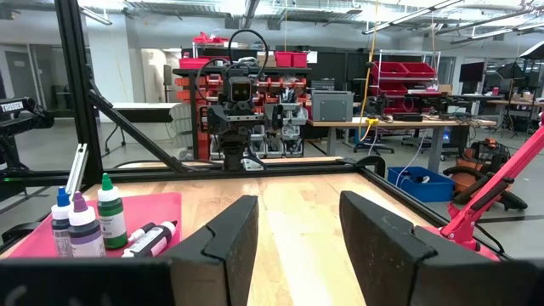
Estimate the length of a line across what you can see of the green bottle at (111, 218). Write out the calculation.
Actual span ≈ 11.6 cm
Endpoints: (105, 173), (116, 248)
Span in pixels = √((116 - 105)² + (248 - 173)²) = 76 px
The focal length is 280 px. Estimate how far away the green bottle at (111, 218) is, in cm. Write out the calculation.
Depth = focal length × actual span / span in pixels = 280 × 11.6 / 76 = 42.7 cm
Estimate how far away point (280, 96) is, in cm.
230.6
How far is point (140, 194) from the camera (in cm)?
63.7
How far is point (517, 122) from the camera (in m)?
3.776
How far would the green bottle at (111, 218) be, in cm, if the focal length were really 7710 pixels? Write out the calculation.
Depth = focal length × actual span / span in pixels = 7710 × 11.6 / 76 = 1176.8 cm
